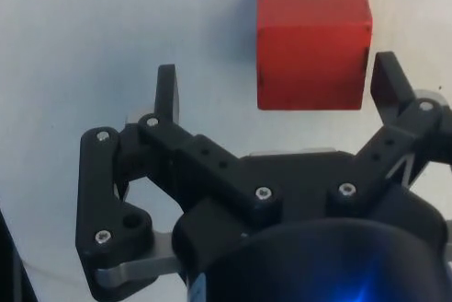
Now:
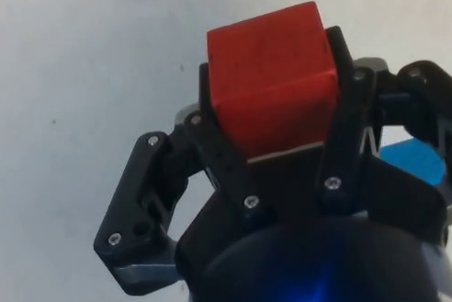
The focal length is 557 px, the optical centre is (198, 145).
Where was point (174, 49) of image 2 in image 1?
out of view
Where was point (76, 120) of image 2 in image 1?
out of view
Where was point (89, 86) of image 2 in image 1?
out of view
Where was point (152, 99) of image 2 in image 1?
out of view
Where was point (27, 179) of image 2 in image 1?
out of view
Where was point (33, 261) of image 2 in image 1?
[94, 115]
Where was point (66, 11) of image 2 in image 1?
out of view
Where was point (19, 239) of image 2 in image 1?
[86, 74]
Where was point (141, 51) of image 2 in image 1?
out of view
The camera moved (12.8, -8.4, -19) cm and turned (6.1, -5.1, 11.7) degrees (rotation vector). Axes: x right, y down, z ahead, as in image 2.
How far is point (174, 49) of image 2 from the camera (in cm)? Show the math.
Match in image 1: out of view, so can't triangulate
Estimated depth ≈ 40.4 cm
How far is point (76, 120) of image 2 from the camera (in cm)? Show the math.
Match in image 1: out of view, so can't triangulate
Estimated depth ≈ 44.5 cm
